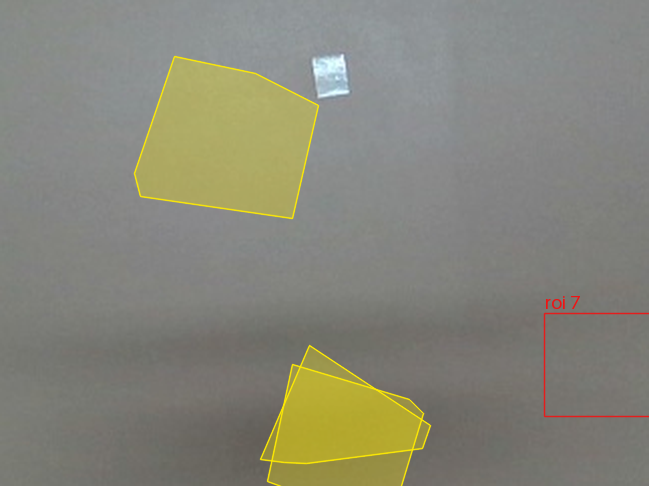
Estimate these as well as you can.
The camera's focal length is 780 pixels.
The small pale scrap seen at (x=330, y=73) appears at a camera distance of 585 mm.
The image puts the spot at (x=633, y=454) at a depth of 618 mm.
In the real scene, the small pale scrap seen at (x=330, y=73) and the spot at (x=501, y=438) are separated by 315 mm, point to point.
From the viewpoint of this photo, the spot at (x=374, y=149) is 592 mm away.
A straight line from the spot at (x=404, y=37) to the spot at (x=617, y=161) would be 188 mm long.
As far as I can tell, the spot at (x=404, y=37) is 583 mm from the camera.
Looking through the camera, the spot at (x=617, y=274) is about 603 mm away.
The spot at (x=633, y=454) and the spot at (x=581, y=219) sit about 196 mm from each other.
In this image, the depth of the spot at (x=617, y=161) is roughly 594 mm.
